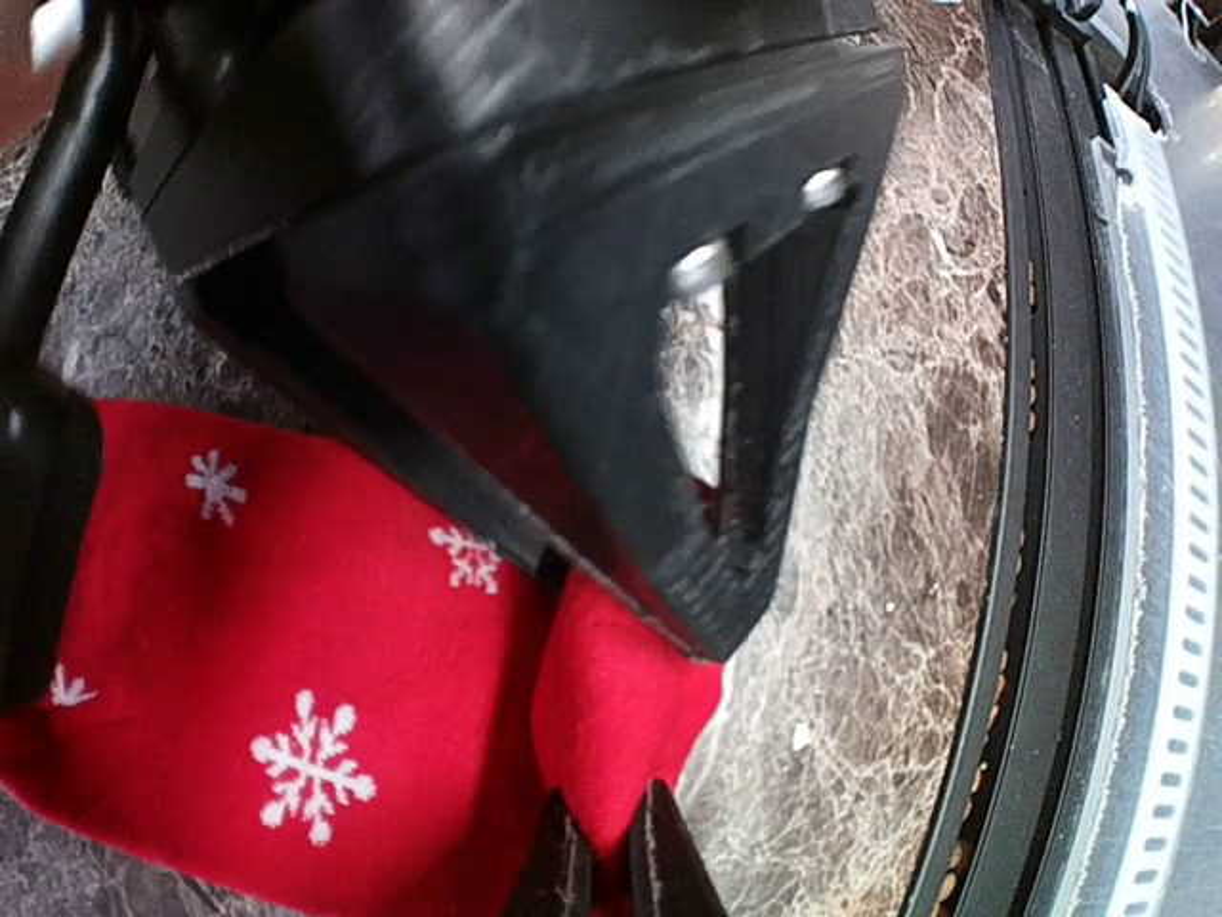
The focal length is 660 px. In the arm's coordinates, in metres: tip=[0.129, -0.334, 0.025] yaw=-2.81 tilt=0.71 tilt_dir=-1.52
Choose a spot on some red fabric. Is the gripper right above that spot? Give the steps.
Red fabric: pixel (298, 597)
Where the gripper would land: (587, 782)
Offset right in the picture ≈ -0.049 m
Offset up in the picture ≈ 0.032 m
Picture right, in the arm's axes = (cos(yaw), sin(yaw)) = (cos(-2.81), sin(-2.81)) = (-0.946, -0.326)
Picture up, in the arm's axes = (-sin(yaw), cos(yaw)) = (0.326, -0.946)
Move = offset right * picture right + offset up * picture up = -0.049 * (-0.946, -0.326) + 0.032 * (0.326, -0.946) = (0.057, -0.014) m
New position = tip + move = (0.129, -0.334) + (0.057, -0.014) = (0.186, -0.348) m
Distance to move = sqrt(0.057^2 + (-0.014)^2) = 0.059 m
Lined up (within 0.02 m)? 0.059 >= 0.02, so no
